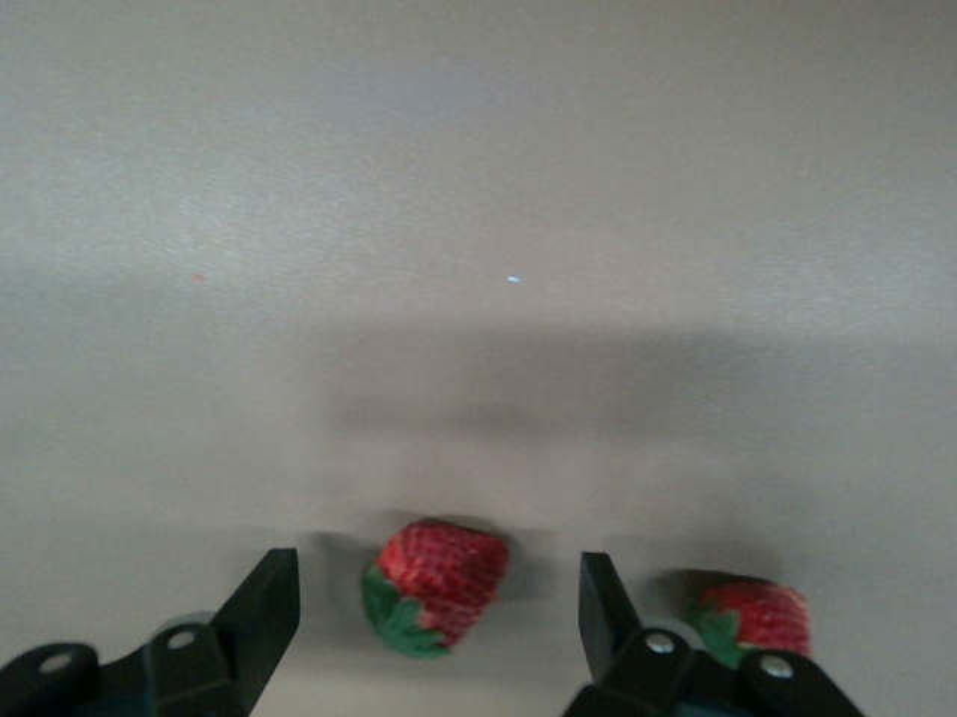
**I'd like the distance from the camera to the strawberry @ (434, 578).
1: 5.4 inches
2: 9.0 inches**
1: 5.4 inches

